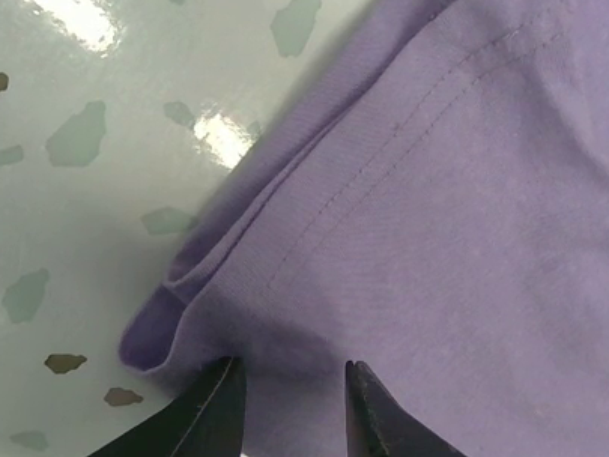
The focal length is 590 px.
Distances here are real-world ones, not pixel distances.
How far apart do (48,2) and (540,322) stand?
0.154 metres

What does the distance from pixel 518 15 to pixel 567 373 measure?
0.111m

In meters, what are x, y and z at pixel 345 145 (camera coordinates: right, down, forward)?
(0.010, -0.020, 0.147)

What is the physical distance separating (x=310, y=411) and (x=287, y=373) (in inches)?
0.55

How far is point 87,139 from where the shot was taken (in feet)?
0.439

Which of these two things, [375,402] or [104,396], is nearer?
[375,402]

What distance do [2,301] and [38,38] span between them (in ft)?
0.190

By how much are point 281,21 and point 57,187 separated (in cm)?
6.5

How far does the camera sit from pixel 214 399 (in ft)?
0.362

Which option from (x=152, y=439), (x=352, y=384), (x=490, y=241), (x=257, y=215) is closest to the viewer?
(x=152, y=439)

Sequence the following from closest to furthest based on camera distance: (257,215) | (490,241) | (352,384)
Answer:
(352,384), (257,215), (490,241)

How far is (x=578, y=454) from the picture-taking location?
0.645 feet

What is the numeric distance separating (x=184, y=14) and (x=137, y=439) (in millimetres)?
93

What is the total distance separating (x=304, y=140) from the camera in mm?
148

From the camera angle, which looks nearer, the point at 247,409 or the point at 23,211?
the point at 23,211

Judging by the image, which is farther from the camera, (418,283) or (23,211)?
(418,283)

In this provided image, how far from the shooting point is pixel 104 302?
140 mm

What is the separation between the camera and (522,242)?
16.8 centimetres

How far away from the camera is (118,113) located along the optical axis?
0.444 ft

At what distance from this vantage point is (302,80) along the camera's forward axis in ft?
0.483

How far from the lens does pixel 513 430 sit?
0.186 m

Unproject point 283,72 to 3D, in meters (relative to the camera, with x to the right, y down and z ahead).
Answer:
(-0.005, -0.037, 0.145)

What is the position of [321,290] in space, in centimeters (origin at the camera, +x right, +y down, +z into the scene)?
(0.4, 1.6, 15.2)
